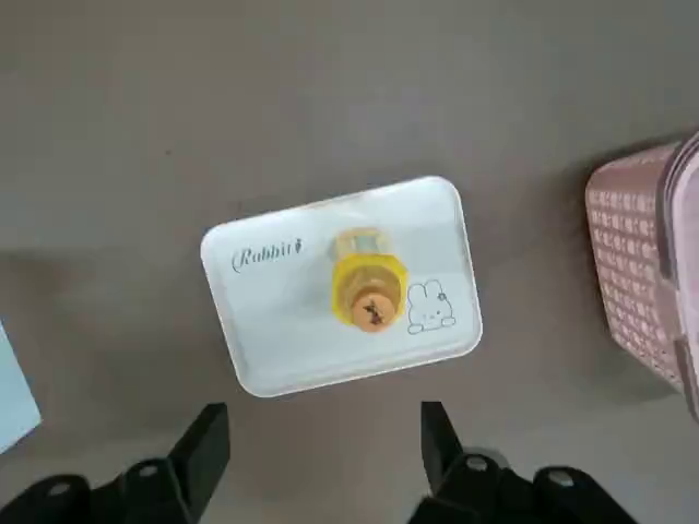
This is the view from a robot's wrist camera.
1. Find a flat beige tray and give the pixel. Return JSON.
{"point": [274, 328]}
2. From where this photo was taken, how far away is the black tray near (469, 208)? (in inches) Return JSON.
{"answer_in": null}
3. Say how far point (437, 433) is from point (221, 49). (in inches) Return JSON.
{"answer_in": 18.5}
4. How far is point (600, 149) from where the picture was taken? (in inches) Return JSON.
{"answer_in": 18.9}
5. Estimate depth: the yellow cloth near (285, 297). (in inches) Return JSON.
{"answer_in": null}
